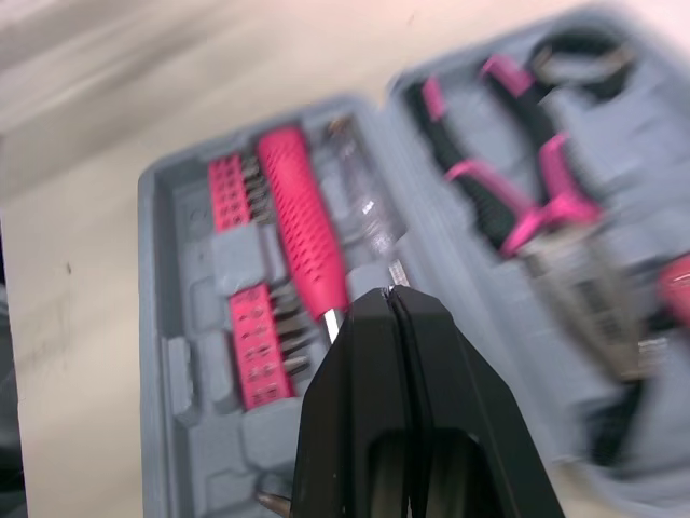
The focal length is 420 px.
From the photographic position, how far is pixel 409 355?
0.07m

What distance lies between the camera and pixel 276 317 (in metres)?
0.17

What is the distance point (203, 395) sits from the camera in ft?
0.51

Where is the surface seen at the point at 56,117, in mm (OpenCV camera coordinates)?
(-204, -99, 293)

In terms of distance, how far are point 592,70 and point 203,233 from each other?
200 millimetres

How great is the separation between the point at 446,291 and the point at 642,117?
0.12m

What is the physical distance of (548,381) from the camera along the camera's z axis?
13.3 cm

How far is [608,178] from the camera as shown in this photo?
16.9 cm

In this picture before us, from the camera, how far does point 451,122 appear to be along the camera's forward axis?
201mm

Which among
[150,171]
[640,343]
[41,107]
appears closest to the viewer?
[640,343]

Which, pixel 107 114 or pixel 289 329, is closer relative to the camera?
pixel 289 329

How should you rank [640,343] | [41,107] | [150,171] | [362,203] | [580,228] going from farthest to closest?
[41,107]
[150,171]
[362,203]
[580,228]
[640,343]

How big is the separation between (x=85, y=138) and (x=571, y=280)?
0.959 feet

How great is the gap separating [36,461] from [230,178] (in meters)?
0.14

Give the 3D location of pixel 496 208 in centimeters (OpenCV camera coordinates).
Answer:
(5.7, -2.0, 16.4)

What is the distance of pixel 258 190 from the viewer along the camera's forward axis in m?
0.20

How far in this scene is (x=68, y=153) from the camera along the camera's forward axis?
26.9 centimetres

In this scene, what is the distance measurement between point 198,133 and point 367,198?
5.02 inches

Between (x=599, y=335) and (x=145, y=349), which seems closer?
(x=599, y=335)

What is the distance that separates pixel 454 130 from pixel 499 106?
0.03m

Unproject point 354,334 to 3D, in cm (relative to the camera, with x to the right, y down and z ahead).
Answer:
(0.1, 1.3, 7.2)

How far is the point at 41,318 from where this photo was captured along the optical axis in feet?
0.67
